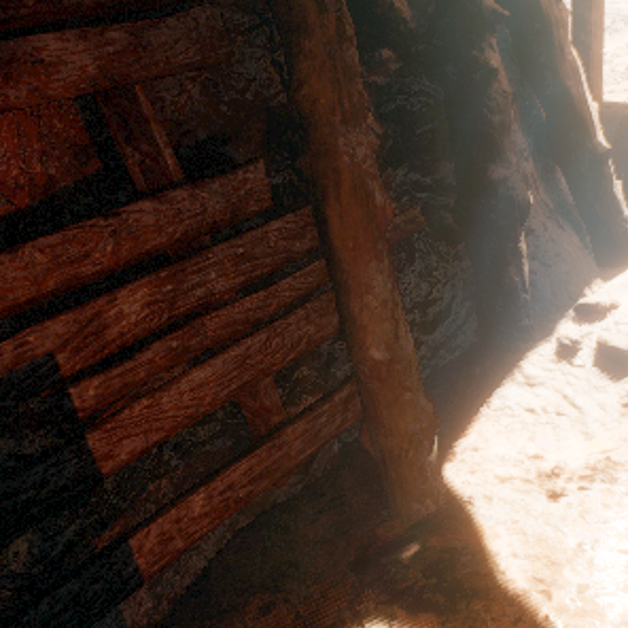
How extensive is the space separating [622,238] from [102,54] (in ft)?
18.1

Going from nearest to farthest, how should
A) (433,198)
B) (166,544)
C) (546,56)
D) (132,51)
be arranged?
(132,51)
(166,544)
(433,198)
(546,56)

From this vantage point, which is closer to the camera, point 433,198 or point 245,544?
point 245,544

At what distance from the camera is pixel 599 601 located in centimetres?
326

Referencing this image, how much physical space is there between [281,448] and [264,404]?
24 cm

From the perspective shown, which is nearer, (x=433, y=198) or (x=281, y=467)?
(x=281, y=467)

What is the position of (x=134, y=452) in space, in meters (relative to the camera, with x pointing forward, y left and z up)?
(2.84, 0.79, -0.60)

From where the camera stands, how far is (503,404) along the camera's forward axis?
16.6 ft

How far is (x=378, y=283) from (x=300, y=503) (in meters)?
1.77

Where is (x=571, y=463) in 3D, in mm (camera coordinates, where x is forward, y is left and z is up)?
(4333, -1509, -906)

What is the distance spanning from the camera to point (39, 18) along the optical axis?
2430 millimetres

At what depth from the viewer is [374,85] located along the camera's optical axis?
15.2 ft

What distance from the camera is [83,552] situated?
343cm

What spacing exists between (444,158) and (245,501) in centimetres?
310

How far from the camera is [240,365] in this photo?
10.7 feet

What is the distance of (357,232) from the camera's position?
3464 mm

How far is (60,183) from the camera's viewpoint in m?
2.94

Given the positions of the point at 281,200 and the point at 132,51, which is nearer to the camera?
the point at 132,51

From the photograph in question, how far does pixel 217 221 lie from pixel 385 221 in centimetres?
91

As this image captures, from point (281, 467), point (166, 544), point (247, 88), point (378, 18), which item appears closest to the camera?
point (166, 544)

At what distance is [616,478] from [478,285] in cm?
184

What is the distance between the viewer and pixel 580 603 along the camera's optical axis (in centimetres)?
324

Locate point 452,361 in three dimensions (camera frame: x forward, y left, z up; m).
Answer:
(5.53, -1.05, -0.38)
